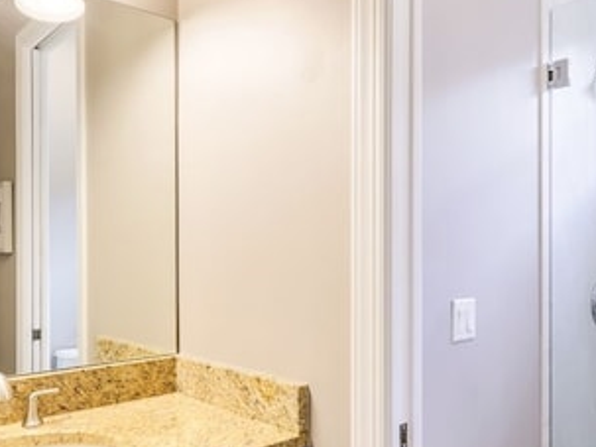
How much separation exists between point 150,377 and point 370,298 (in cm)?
73

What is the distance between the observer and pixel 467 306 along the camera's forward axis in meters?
1.47

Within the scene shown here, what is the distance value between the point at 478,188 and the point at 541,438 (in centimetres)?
87

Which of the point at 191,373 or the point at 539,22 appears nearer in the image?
the point at 191,373

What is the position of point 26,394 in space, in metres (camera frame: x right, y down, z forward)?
(-0.67, 0.42, 1.30)

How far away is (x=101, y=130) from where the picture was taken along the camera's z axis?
1633 millimetres

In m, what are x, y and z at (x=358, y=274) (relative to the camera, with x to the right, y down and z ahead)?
(0.13, 0.11, 1.16)

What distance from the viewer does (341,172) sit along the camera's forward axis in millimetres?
1217

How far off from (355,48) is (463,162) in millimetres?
473

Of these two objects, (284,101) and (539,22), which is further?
(539,22)

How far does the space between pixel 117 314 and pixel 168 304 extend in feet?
0.48

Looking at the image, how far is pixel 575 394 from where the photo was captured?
1927 mm

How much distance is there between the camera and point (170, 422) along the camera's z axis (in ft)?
4.24

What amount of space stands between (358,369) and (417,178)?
44cm

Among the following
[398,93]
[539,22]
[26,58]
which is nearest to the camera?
[398,93]

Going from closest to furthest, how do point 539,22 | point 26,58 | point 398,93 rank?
1. point 398,93
2. point 26,58
3. point 539,22

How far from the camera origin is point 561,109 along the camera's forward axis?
6.29 ft

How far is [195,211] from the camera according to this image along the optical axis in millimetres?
1572

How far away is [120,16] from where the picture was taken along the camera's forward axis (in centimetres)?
160

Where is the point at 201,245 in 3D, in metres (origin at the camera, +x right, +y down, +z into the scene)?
(-0.28, 0.07, 1.55)

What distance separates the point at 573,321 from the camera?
1942 mm

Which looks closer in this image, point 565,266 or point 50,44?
point 50,44

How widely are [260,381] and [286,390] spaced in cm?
9
